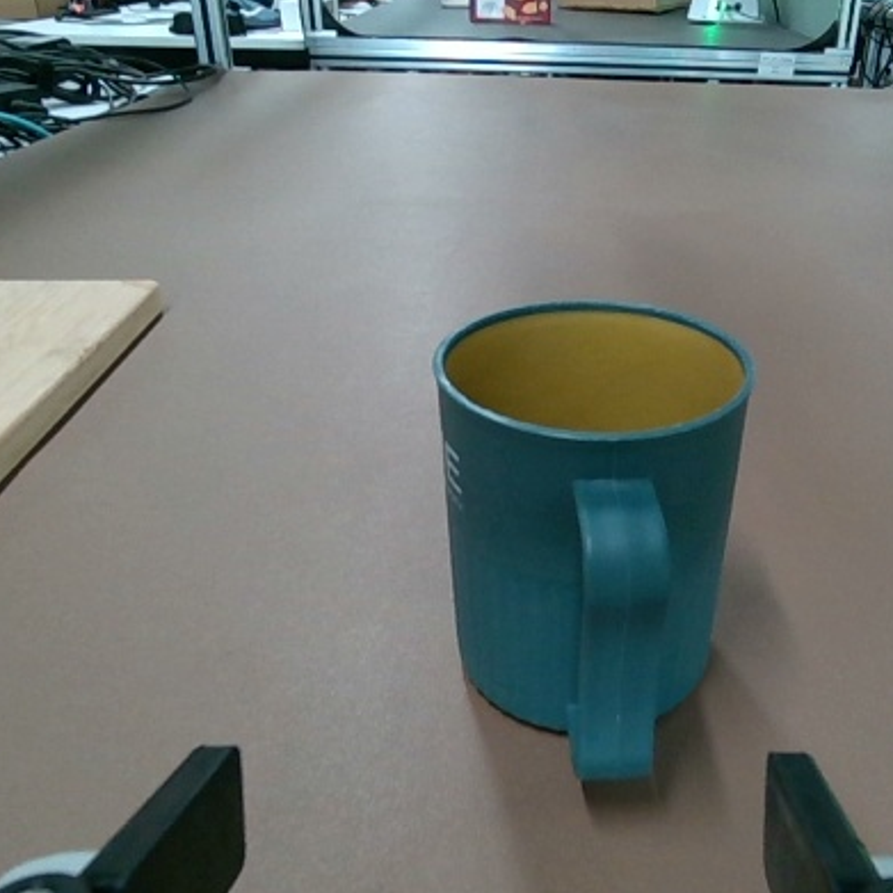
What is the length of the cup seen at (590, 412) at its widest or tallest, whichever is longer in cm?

11.9 centimeters

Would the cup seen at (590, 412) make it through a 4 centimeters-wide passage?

no

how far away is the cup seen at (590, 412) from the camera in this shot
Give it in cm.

26.5 centimeters

